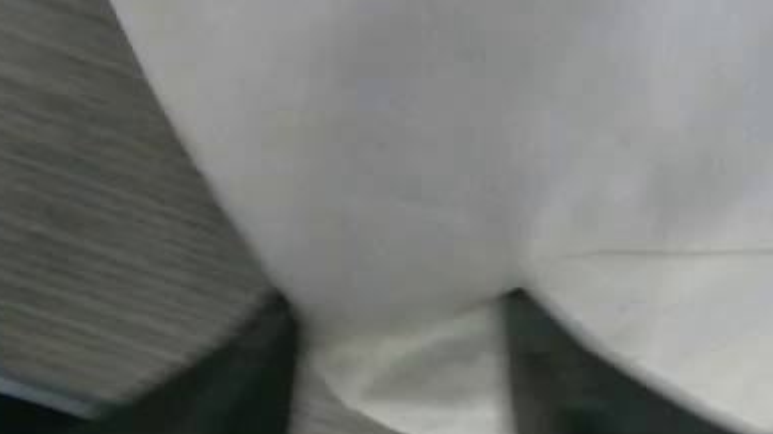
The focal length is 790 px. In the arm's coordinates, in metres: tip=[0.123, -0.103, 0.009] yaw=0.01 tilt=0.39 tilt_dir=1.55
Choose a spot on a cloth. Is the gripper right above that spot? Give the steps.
Cloth: pixel (659, 27)
Going straight down, the gripper lands at: (405, 307)
Offset right in the picture: about 0.040 m
Offset up in the picture: about 0.054 m
Picture right, in the arm's axes = (cos(yaw), sin(yaw)) = (cos(0.01), sin(0.01)) = (1.000, 0.010)
Picture up, in the arm's axes = (-sin(yaw), cos(yaw)) = (-0.010, 1.000)
Move = offset right * picture right + offset up * picture up = 0.040 * (1.000, 0.010) + 0.054 * (-0.010, 1.000) = (0.039, 0.054) m
New position = tip + move = (0.123, -0.103) + (0.039, 0.054) = (0.162, -0.049) m
Distance to move = sqrt(0.039^2 + 0.054^2) = 0.067 m
Lined up (within 0.02 m)? 0.067 >= 0.02, so no
